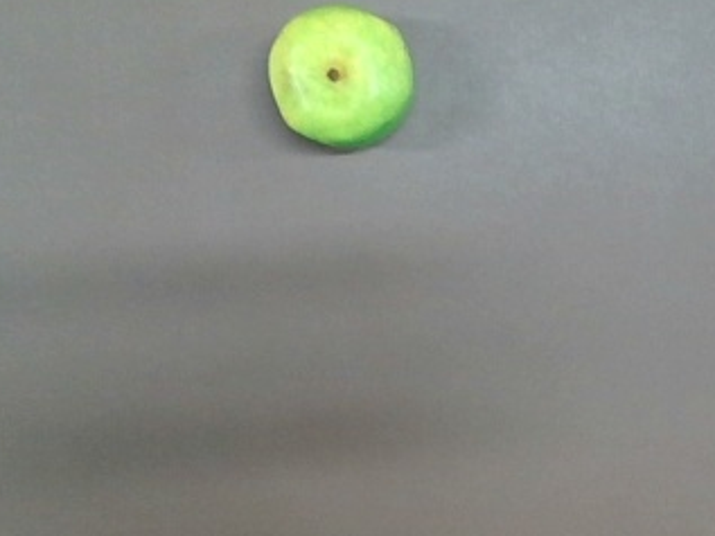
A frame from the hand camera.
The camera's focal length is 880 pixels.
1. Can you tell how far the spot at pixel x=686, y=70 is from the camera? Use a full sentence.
The distance from the camera to the spot at pixel x=686, y=70 is 0.536 metres.
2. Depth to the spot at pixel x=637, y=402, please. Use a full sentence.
The spot at pixel x=637, y=402 lies at roughly 0.563 metres from the camera.
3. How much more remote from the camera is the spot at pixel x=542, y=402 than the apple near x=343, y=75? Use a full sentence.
The spot at pixel x=542, y=402 is farther from the camera than the apple near x=343, y=75 by 0.075 metres.
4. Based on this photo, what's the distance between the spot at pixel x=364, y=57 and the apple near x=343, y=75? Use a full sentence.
The spot at pixel x=364, y=57 and the apple near x=343, y=75 sit about 0.015 metres from each other.
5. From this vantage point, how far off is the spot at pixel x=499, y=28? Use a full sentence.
The spot at pixel x=499, y=28 has a depth from the camera of 0.545 metres.
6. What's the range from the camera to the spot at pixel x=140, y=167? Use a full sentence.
In this image, the depth of the spot at pixel x=140, y=167 is roughly 0.576 metres.
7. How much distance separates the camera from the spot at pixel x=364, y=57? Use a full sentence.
The spot at pixel x=364, y=57 appears at a camera distance of 0.492 metres.
